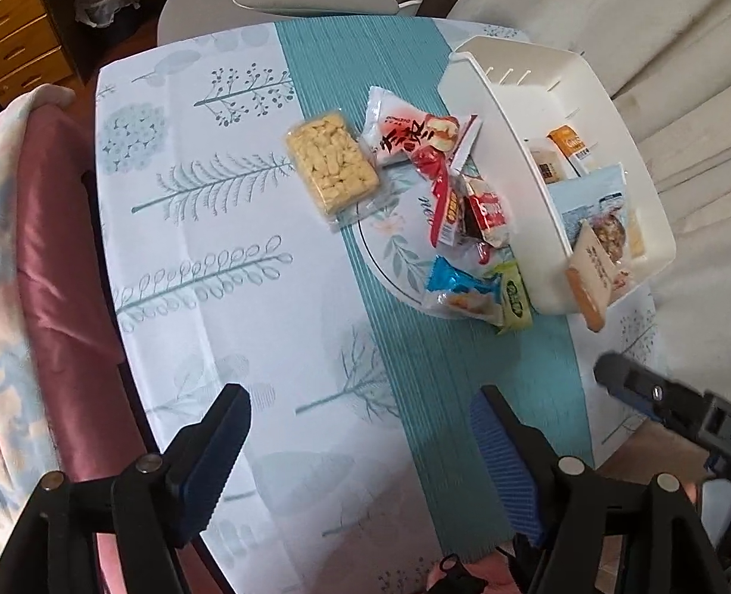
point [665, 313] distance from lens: 17.6in.
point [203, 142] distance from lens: 12.4in.
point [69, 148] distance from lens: 18.3in.
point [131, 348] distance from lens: 10.6in.
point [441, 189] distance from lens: 12.5in.
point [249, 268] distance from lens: 12.2in.
